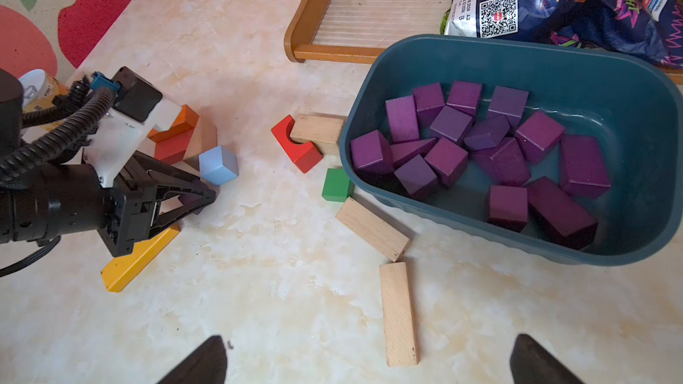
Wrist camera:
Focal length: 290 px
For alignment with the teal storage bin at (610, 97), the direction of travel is right.
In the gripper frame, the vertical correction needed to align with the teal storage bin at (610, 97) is 3.7 cm up.
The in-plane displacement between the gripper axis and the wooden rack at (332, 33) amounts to 5.1 cm left and 8.0 cm up.
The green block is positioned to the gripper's left.
